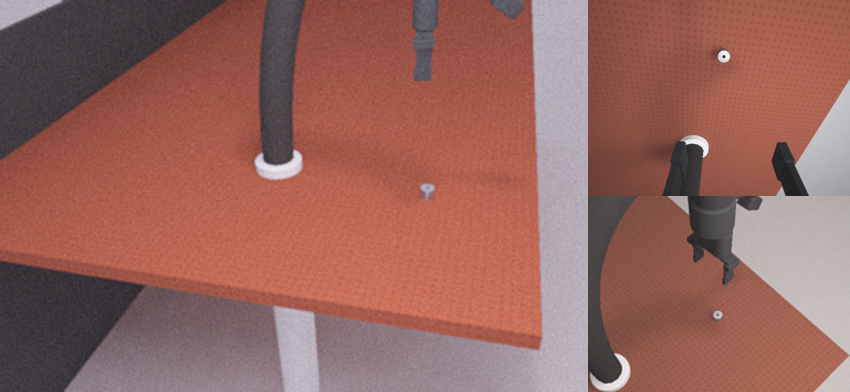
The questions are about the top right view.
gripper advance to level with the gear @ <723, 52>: 21.7 cm
